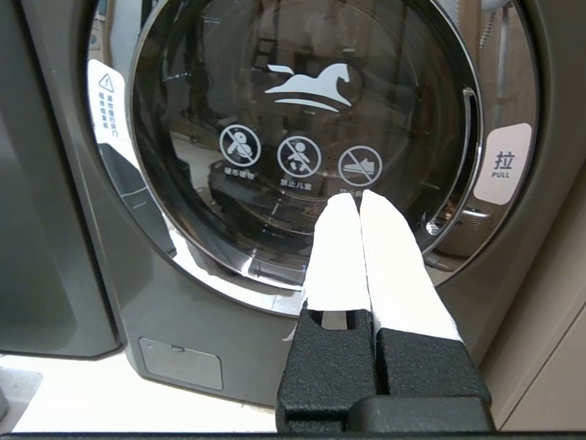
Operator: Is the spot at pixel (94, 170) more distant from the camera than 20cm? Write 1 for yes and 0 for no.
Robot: 1
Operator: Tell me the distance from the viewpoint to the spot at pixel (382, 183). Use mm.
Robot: About 489mm.
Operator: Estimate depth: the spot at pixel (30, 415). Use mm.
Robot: I'd estimate 781mm.
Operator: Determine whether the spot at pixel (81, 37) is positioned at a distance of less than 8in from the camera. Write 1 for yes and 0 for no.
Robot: 0
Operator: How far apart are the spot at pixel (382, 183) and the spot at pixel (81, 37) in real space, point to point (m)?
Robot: They're about 0.383m apart.
